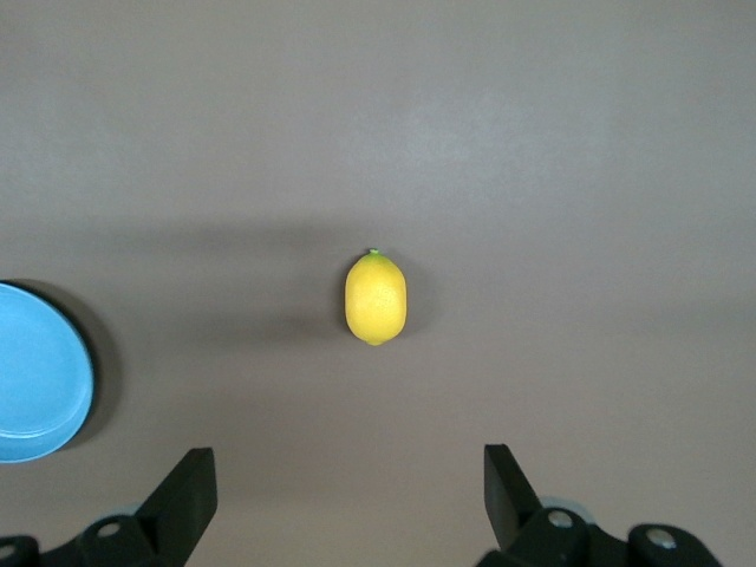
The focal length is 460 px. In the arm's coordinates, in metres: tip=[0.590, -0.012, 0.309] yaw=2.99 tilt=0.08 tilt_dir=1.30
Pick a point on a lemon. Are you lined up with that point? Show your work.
Lemon: at (376, 286)
Spot straight below the gripper: (368, 295)
Offset right in the image: about 0.007 m
Offset up in the image: about 0.008 m
Image right, in the arm's axes = (cos(yaw), sin(yaw)) = (cos(2.99), sin(2.99)) = (-0.989, 0.151)
Image up, in the arm's axes = (-sin(yaw), cos(yaw)) = (-0.151, -0.989)
Move = offset right * image right + offset up * image up = 0.007 * (-0.989, 0.151) + 0.008 * (-0.151, -0.989) = (-0.008, -0.007) m
Goal = tip + move = (0.590, -0.012) + (-0.008, -0.007) = (0.582, -0.019) m
Distance to move = sqrt((-0.008)^2 + (-0.007)^2) = 0.011 m
Lined up (within 0.02 m)? 0.011 < 0.02, so yes
